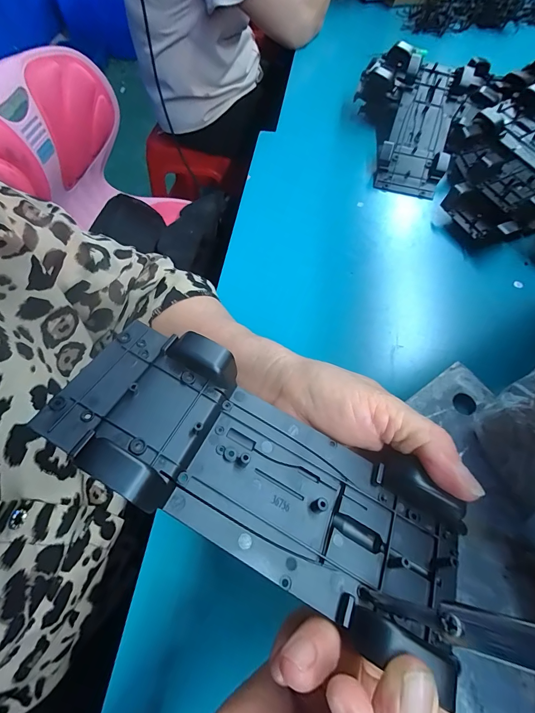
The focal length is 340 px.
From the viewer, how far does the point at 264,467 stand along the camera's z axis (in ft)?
0.56

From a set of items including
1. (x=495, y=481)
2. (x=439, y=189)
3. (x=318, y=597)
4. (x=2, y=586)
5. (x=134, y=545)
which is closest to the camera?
(x=318, y=597)

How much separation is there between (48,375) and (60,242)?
0.09m

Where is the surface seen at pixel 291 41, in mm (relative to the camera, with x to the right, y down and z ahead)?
(44, -585, 575)

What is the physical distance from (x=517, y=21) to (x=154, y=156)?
34.53 inches

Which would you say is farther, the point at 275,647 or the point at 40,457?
the point at 40,457

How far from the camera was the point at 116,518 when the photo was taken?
30.7 centimetres

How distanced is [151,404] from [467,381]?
0.874 feet

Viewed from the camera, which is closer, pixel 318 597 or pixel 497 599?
pixel 318 597

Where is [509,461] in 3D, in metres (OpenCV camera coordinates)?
(0.168, 0.070, 0.257)

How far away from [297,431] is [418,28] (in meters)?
0.87

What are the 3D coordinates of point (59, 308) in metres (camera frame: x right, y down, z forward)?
(-0.149, -0.036, 0.234)

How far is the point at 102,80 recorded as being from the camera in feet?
1.62

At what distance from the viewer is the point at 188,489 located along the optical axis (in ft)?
0.51

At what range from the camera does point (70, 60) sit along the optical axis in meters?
0.45

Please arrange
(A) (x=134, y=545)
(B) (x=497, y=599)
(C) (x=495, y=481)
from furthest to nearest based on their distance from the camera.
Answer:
1. (A) (x=134, y=545)
2. (C) (x=495, y=481)
3. (B) (x=497, y=599)

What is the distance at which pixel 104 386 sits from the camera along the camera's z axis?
0.16 meters

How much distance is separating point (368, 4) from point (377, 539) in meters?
1.07

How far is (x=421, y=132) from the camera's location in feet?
1.38

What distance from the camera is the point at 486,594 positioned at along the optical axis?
244 millimetres

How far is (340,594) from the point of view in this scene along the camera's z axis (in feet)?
0.51

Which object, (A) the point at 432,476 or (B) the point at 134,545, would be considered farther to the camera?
(B) the point at 134,545

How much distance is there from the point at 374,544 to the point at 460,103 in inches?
21.09
